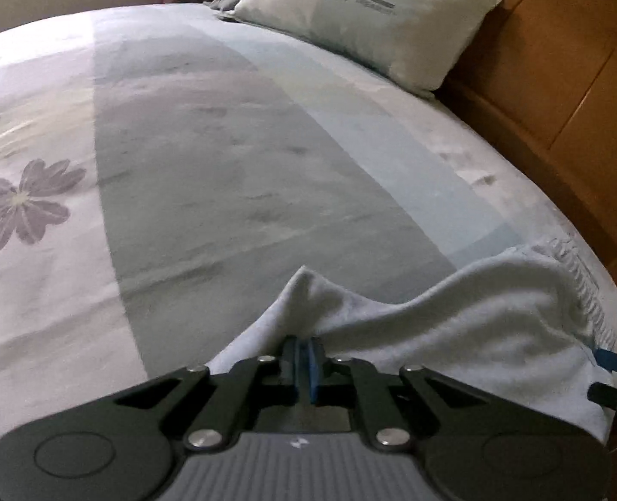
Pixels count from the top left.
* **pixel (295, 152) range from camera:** 0.308 metres
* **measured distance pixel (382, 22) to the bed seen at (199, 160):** 0.546 metres
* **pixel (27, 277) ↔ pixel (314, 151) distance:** 0.278 metres
